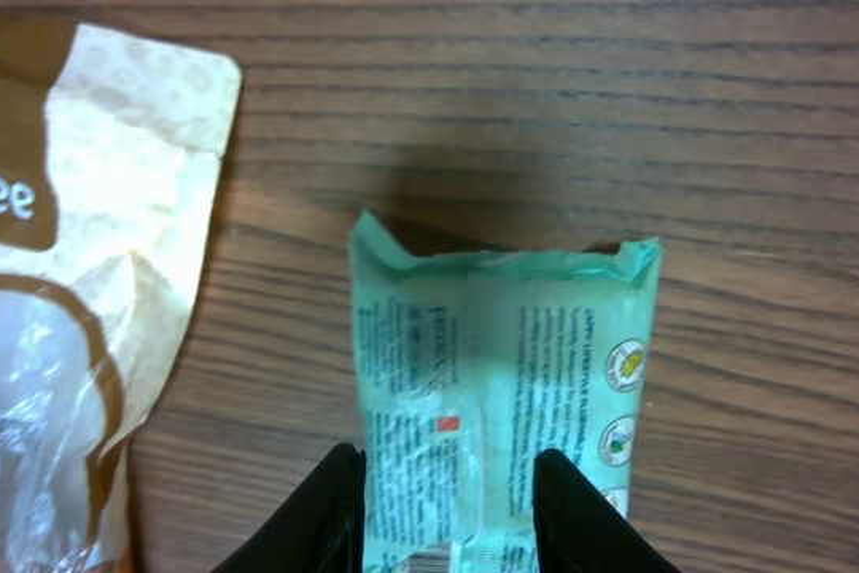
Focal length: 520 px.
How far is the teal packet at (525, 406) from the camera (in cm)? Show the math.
True span ≈ 6.8 cm
Endpoints: (360, 392), (636, 416)
Span in pixels = √((636 - 360)² + (416 - 392)²) = 277 px
Depth = focal length × true span / span in pixels = 520 × 6.8 / 277 = 12.8 cm
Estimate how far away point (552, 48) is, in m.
0.138
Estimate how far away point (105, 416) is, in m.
0.144
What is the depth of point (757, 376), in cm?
14.9
